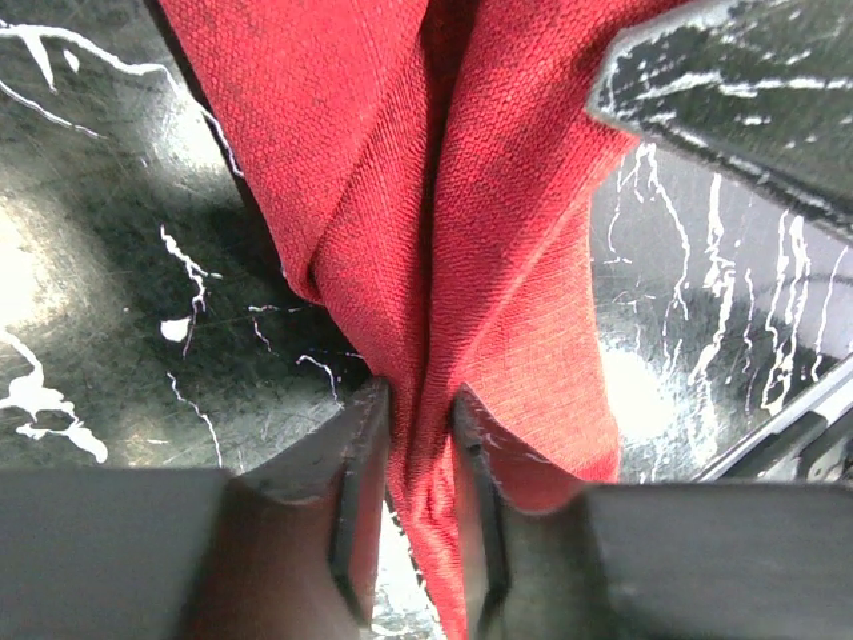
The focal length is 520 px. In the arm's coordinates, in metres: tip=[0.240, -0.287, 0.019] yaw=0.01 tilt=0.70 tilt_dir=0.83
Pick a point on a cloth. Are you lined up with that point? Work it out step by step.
Cloth: at (440, 227)
Where the gripper would land if it went straight down: (421, 392)
Gap right in the picture ≈ -0.005 m (measured parallel to the ground, though from here the point appears right of the landing spot)
Gap up in the picture ≈ 0.050 m
Picture right, in the arm's axes = (cos(yaw), sin(yaw)) = (cos(0.01), sin(0.01)) = (1.000, 0.010)
Picture up, in the arm's axes = (-sin(yaw), cos(yaw)) = (-0.010, 1.000)
Move = gap right × picture right + gap up × picture up = -0.005 × (1.000, 0.010) + 0.050 × (-0.010, 1.000) = (-0.005, 0.050) m
Target = tip + move = (0.240, -0.287) + (-0.005, 0.050) = (0.235, -0.237) m
Distance to move = √((-0.005)² + 0.050²) = 0.050 m
Lined up (within 0.02 m)? 0.050 ≥ 0.02, so no
